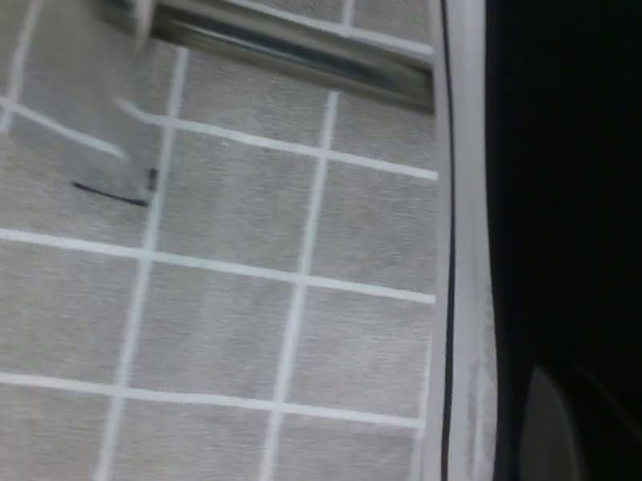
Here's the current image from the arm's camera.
Prompt: Along the viewing direction, how far away is the spot at (275,307)?
Response: 0.224 m

Prompt: What is the depth value of the spot at (168,12)?
Response: 0.216 m

Prompt: Along the viewing direction, how far away is the spot at (2,115)?
Response: 0.203 m

Prompt: What distance is the spot at (19,233) from the camera at?
Response: 0.204 m

Prompt: Depth estimate for the spot at (204,368), please.
Response: 0.218 m

Prompt: Straight-line distance, the spot at (204,368) to the spot at (403,170)?
Response: 0.090 m

